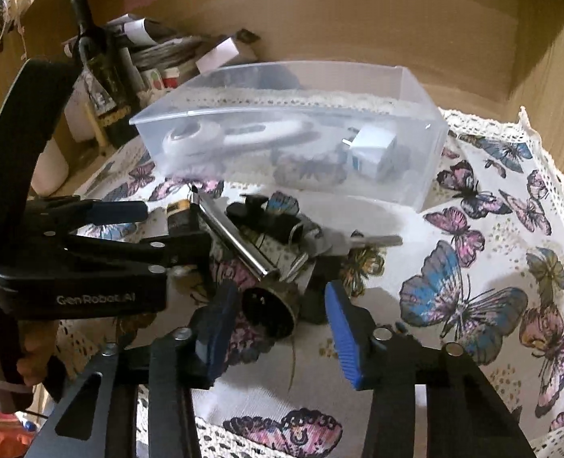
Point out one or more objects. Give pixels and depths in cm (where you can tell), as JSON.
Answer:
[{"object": "clear plastic bin", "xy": [407, 93]}, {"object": "butterfly-print cloth", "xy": [467, 282], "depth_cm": 12.9}, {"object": "small canister", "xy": [269, 312], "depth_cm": 11.8}, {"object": "white plug adapter", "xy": [374, 153], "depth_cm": 15.3}, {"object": "shiny metal tube", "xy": [234, 237], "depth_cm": 16.5}]

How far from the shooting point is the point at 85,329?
0.130m

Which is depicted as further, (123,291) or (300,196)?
(300,196)

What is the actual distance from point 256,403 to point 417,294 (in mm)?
110

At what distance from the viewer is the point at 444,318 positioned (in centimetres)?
11.8

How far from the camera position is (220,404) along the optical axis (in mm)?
102

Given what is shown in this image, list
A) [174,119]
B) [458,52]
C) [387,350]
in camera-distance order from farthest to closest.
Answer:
[458,52], [174,119], [387,350]

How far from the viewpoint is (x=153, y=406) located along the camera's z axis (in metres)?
0.045

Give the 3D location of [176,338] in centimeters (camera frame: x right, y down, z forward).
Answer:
(-3.5, 3.7, 7.2)

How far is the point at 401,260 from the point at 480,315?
68 millimetres

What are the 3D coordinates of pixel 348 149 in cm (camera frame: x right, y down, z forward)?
(4.5, -5.3, 15.7)

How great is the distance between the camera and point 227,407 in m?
0.101

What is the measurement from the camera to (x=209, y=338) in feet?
0.240

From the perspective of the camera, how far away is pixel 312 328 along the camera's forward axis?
0.128 metres

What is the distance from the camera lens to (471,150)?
217mm

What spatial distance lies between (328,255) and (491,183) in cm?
19.2

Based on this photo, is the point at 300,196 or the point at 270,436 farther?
the point at 300,196
